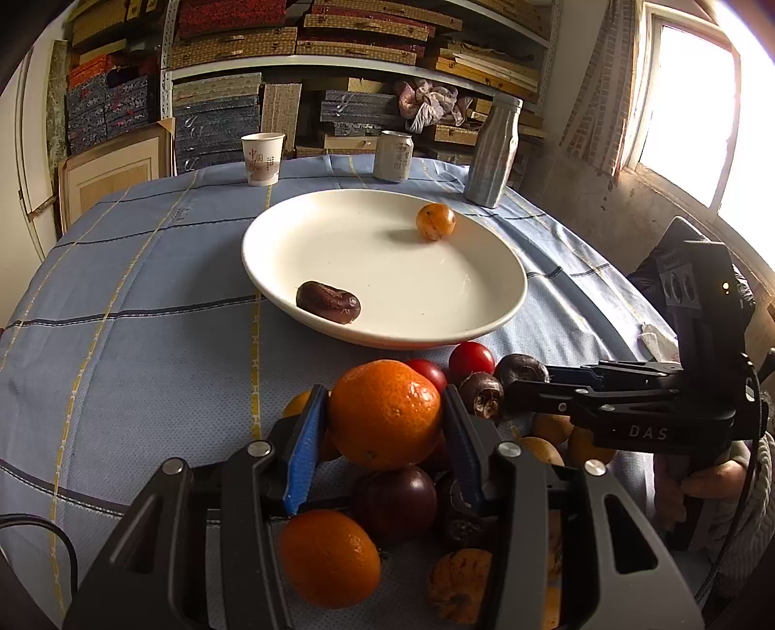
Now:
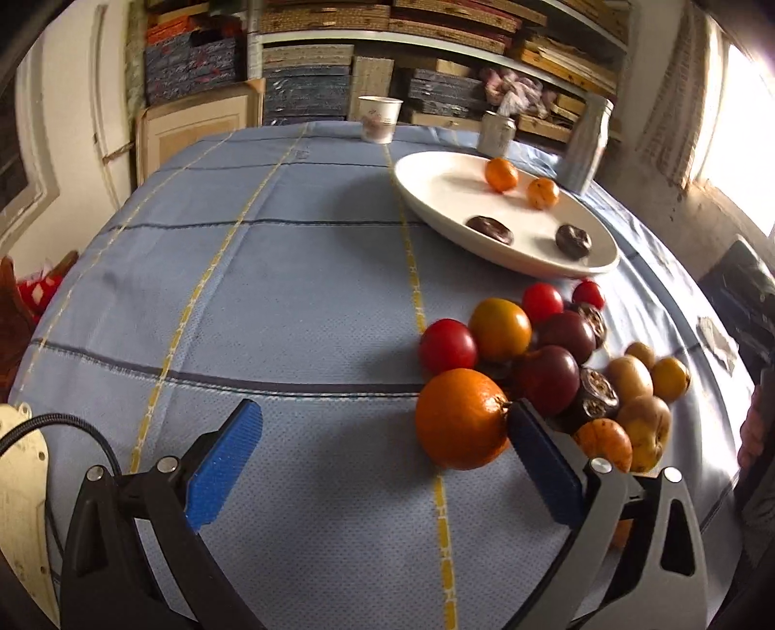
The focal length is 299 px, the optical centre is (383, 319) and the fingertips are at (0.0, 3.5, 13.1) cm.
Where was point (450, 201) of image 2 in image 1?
[304, 263]
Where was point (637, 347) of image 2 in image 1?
[547, 418]
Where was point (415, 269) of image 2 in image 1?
[257, 362]
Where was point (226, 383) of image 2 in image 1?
[97, 503]
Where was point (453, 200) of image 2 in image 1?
[310, 260]
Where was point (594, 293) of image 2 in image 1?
[477, 358]
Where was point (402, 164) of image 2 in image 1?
[256, 223]
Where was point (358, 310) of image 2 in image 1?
[192, 425]
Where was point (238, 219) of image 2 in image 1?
[105, 312]
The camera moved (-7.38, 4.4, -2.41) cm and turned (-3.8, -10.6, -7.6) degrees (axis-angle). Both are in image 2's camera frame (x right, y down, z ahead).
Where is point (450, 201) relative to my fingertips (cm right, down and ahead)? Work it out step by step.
Same point in image 1: (304, 263)
Lens distortion: too large to triangulate
Depth ≈ 29.8 cm
Right of the camera ≈ 7.2 cm
Down from the camera ≈ -12.7 cm
From the fingertips = (right, down, depth) - fingertips = (7.2, -12.7, 29.8) - (0.0, 3.5, 13.1) = (7.2, -16.2, 16.7) cm
If I closed now, would that point be between the fingertips? no
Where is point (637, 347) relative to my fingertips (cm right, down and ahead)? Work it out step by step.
Same point in image 1: (547, 418)
Lens distortion: too large to triangulate
Depth ≈ 16.9 cm
Right of the camera ≈ 19.8 cm
Down from the camera ≈ 2.2 cm
From the fingertips = (right, down, depth) - fingertips = (19.8, 2.2, 16.9) - (0.0, 3.5, 13.1) = (19.8, -1.3, 3.8) cm
If I closed now, would that point be between the fingertips? no
